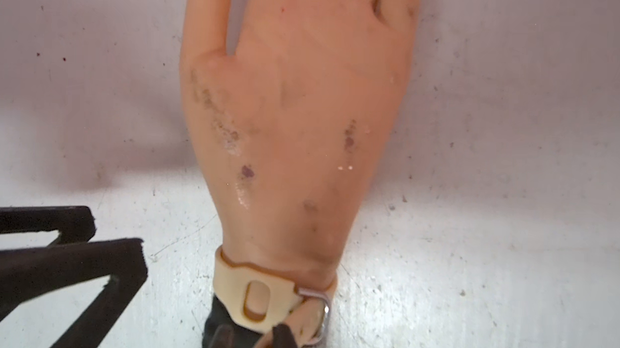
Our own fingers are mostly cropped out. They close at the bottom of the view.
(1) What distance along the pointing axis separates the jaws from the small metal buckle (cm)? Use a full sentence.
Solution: To be level with the small metal buckle, the gripper must still advance 2.9 cm.
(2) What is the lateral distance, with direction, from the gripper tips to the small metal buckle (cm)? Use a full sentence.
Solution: The lateral shift required before the jaws line up with the small metal buckle is 1.7 cm right.
